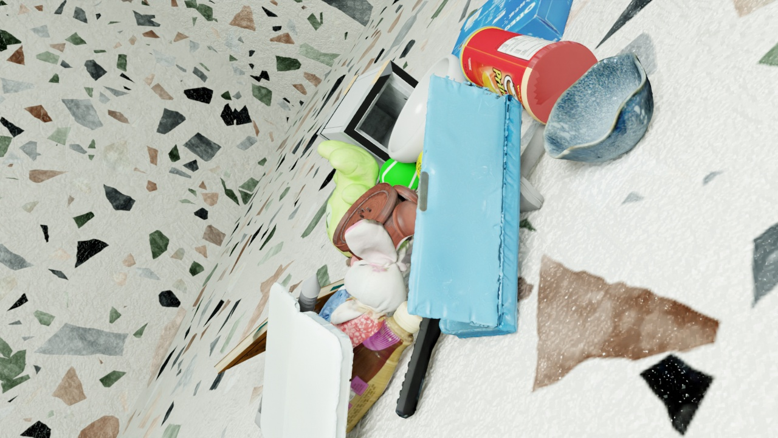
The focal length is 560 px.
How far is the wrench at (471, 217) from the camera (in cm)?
68.9
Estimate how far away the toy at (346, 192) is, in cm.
92.4
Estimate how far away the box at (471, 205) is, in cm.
53.1
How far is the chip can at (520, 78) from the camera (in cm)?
66.8
